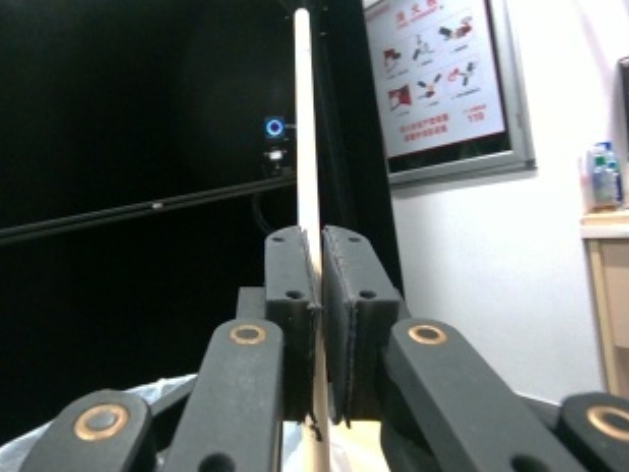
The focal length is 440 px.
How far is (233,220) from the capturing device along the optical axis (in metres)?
1.58

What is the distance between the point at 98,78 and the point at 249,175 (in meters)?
0.58

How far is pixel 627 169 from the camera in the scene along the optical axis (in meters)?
1.59

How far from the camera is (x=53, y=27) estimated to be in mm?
1201

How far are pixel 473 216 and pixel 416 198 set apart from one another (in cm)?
24.7

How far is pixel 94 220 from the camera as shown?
125.6cm

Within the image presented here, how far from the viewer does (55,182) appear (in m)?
1.21

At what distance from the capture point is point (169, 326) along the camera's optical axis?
1450mm

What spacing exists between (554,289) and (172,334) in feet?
4.20

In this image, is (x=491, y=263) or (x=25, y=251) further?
(x=491, y=263)

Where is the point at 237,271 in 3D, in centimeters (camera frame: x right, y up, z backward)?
(-28.5, -13.1, -160.3)

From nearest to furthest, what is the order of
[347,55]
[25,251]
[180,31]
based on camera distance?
1. [25,251]
2. [180,31]
3. [347,55]

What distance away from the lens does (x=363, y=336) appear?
3.08 inches

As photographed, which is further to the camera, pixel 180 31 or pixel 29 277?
pixel 180 31

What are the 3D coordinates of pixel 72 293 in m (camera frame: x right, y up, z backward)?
(-0.723, -0.174, -1.258)

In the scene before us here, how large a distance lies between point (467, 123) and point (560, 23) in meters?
0.37

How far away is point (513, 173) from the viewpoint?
1.52m

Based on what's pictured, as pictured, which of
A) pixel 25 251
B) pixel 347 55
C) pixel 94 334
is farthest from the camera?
pixel 347 55

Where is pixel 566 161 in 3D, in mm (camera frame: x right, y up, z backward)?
(755, 224, -1395)

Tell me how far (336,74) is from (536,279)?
99.7 centimetres

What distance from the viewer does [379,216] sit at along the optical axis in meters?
1.68

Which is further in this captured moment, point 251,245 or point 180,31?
point 251,245

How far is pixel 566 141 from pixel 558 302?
1.714ft
